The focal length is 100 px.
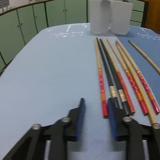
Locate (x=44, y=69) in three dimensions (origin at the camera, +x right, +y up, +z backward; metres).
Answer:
(-0.074, 0.021, -0.194)

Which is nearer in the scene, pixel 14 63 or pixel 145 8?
pixel 14 63

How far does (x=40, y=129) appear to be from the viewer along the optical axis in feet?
0.225

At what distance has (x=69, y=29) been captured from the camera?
36.8 cm

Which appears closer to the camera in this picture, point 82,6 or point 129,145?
point 129,145

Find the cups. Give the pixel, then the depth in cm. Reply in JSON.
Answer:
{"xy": [99, 15], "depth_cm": 26.7}

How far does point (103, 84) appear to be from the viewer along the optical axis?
151 mm

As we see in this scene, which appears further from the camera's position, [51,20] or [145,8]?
[51,20]

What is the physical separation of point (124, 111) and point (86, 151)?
0.196 ft

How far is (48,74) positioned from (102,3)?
260 mm

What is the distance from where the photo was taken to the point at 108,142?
0.091 m

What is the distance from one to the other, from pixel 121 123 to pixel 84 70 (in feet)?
0.400

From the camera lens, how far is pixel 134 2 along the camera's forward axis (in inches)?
46.83

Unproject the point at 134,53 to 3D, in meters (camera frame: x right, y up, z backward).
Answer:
(0.131, 0.065, -0.209)

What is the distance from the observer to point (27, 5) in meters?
1.180

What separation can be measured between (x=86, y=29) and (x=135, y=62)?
0.257 m

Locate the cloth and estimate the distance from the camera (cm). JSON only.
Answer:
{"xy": [44, 70], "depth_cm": 19.0}

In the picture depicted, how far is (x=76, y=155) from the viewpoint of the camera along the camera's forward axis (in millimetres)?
84

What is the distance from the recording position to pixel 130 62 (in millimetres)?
187
